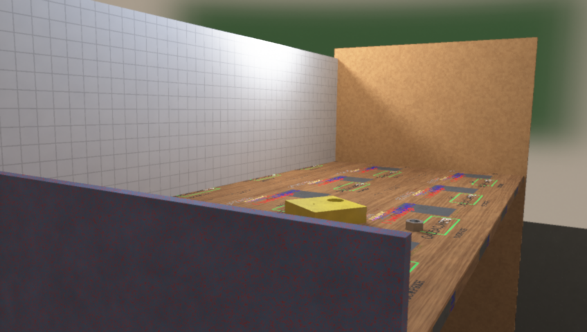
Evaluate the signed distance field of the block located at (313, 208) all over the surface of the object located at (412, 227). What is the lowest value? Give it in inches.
3.9
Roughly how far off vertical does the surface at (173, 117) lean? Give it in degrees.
0
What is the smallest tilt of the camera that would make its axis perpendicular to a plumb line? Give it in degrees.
7
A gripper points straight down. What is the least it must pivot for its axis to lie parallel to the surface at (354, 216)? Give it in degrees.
0
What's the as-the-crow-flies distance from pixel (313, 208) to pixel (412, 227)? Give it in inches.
9.3
